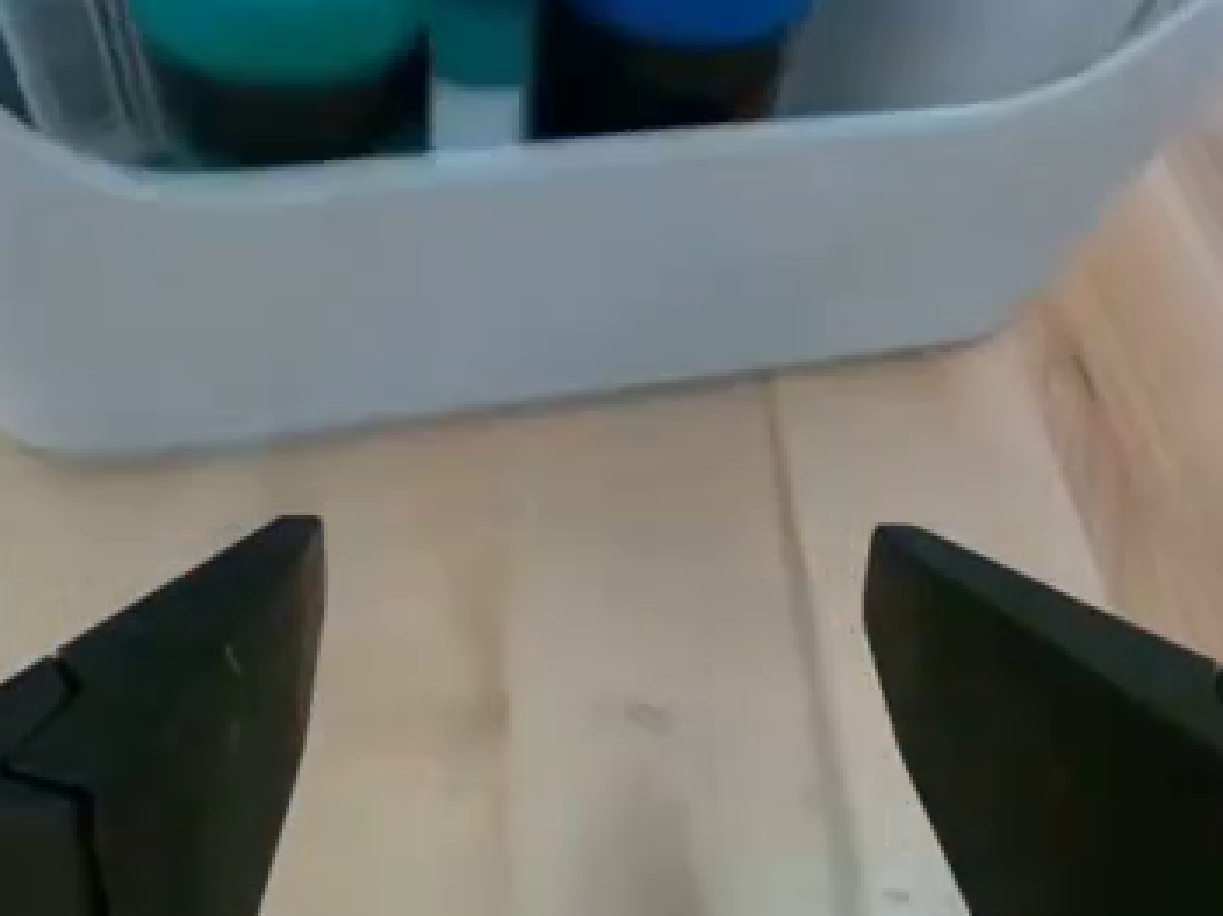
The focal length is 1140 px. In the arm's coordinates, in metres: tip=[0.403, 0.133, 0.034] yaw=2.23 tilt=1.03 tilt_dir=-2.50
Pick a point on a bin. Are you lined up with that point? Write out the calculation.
Bin: at (493, 266)
Spot straight below the gripper: (563, 749)
Error right in the picture: about -0.011 m
Error up in the picture: about 0.044 m
Picture right, in the arm's axes = (cos(yaw), sin(yaw)) = (cos(2.23), sin(2.23)) = (-0.612, 0.790)
Picture up, in the arm's axes = (-sin(yaw), cos(yaw)) = (-0.790, -0.612)
Move = error right * picture right + error up * picture up = -0.011 * (-0.612, 0.790) + 0.044 * (-0.790, -0.612) = (-0.028, -0.036) m
Target = tip + move = (0.403, 0.133) + (-0.028, -0.036) = (0.375, 0.097) m
Distance to move = sqrt((-0.028)^2 + (-0.036)^2) = 0.046 m
Lined up (within 0.02 m)? 0.046 >= 0.02, so no
